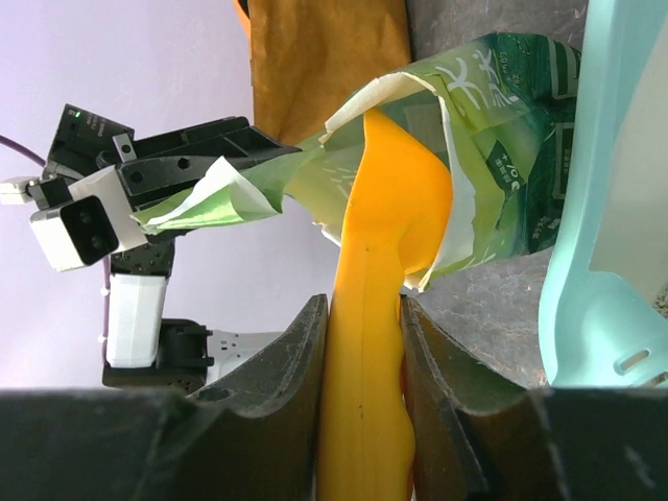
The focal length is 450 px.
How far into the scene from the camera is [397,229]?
159mm

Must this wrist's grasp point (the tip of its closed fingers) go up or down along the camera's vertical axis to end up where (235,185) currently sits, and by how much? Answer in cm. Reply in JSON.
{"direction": "up", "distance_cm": 4.9}

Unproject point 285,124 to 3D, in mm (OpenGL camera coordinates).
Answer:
(-66, 176, -637)

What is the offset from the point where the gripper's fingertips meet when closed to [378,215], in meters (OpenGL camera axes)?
(0.006, 0.031, -0.013)

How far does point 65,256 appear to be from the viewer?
30.4cm

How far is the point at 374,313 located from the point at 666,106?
0.198 meters

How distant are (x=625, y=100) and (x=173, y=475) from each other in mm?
227

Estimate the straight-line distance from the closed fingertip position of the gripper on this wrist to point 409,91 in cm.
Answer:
11.4

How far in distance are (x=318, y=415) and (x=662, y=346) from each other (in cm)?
19.0

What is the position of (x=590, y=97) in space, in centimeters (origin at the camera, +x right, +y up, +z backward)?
(10.5, 6.3, -17.6)

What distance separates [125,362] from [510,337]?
0.463 meters

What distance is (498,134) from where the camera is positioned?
8.44 inches

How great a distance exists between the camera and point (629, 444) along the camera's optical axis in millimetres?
30

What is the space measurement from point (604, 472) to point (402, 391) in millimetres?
80

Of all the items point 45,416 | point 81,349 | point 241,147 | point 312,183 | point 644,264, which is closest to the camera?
point 45,416

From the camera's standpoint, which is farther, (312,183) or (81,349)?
(81,349)

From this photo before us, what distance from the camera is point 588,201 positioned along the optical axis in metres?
0.199

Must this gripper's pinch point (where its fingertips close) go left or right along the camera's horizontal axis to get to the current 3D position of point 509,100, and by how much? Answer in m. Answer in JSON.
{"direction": "right", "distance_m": 0.079}

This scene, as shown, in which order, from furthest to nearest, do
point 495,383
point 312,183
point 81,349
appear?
1. point 81,349
2. point 312,183
3. point 495,383

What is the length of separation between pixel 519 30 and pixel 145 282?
1.481ft

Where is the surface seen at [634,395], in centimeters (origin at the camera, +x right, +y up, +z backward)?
(2.3, -1.1, -3.2)

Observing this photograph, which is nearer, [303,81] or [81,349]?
[303,81]

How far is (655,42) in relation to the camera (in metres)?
0.188

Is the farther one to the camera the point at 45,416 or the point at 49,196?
the point at 49,196

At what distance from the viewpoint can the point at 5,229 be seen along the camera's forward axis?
87.9 cm

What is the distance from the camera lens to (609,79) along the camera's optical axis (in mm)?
165

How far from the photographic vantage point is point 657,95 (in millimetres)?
204
